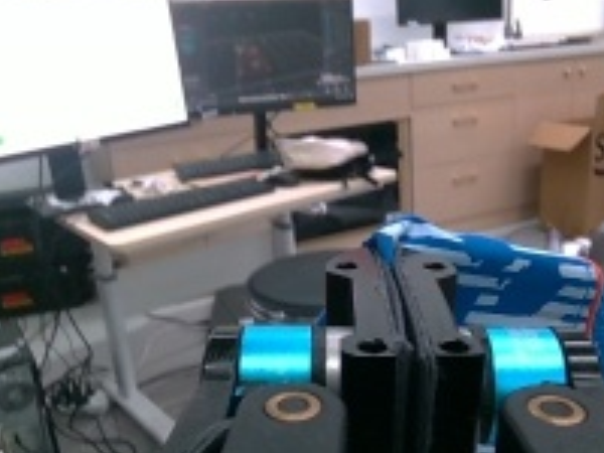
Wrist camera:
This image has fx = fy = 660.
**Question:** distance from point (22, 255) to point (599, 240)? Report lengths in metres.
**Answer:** 2.2

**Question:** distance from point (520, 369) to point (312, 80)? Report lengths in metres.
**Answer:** 1.9

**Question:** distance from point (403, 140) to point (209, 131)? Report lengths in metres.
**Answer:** 0.9

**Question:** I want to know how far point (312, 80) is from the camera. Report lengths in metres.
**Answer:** 1.9

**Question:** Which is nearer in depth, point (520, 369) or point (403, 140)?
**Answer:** point (520, 369)

